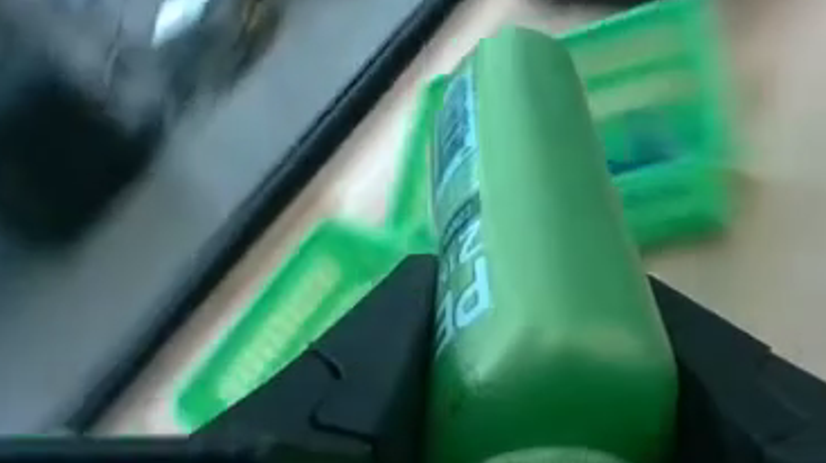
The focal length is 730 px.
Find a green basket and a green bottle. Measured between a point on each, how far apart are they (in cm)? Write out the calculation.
Green basket: pixel (345, 257), depth ≈ 35.0 cm
Green bottle: pixel (557, 380), depth ≈ 6.9 cm
Gap across the image ≈ 6.5 cm
Depth gap = 35.0 − 6.9 = 28.1 cm
Total distance = √(gap across the image² + depth gap²) = √(6.5² + 28.1²) = 28.8 cm
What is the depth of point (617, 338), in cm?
7.1
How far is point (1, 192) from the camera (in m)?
2.382
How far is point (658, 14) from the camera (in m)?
0.344
